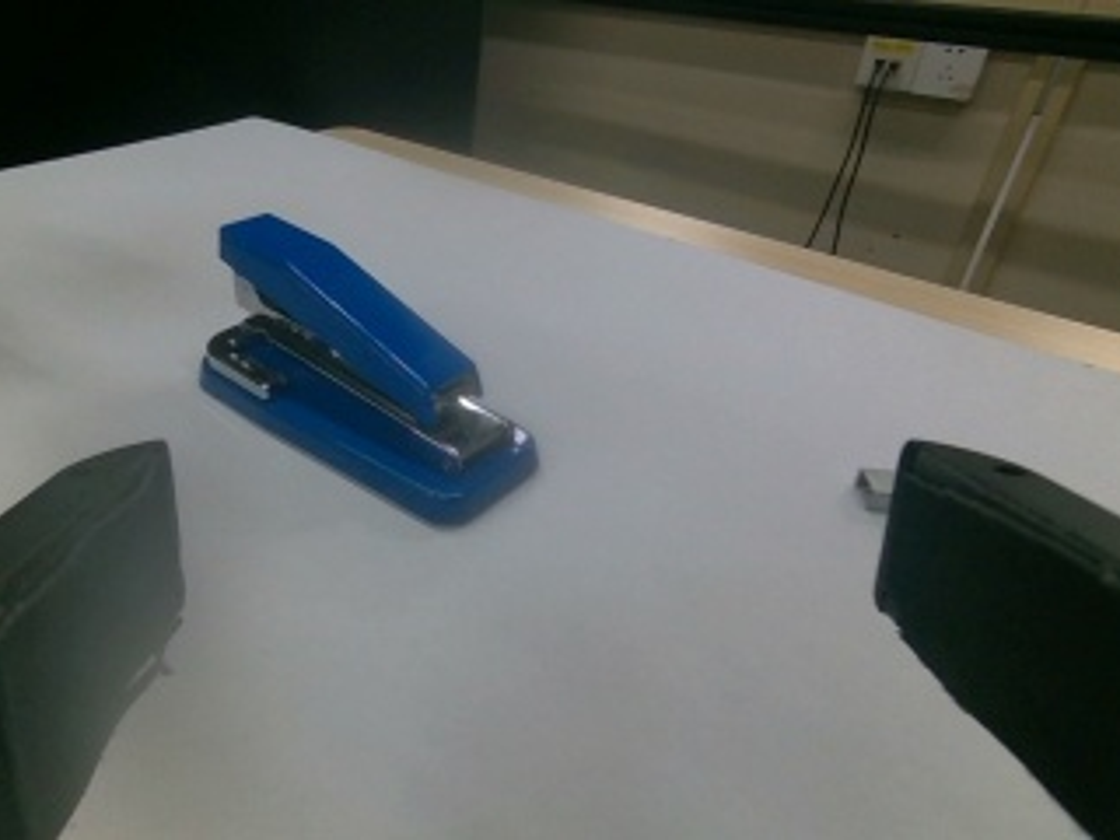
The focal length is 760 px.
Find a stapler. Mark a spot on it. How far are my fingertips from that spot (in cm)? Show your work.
Where the fingertips would meet: at (517, 463), depth: about 11.2 cm
Stapler: at (330, 369), depth: about 26.1 cm
Ahead = object depth - fingertip depth = 26.1 - 11.2 = 14.9 cm
Right of the fingertips: about -5.2 cm
Down from the fingertips: about -2.4 cm
Straight-line distance = sqrt(ahead^2 + right^2 + down^2) = sqrt(14.9^2 + (-5.2)^2 + (-2.4)^2) = 16.0 cm
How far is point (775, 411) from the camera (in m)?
0.286
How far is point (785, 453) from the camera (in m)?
0.265
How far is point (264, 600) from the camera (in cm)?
20.5
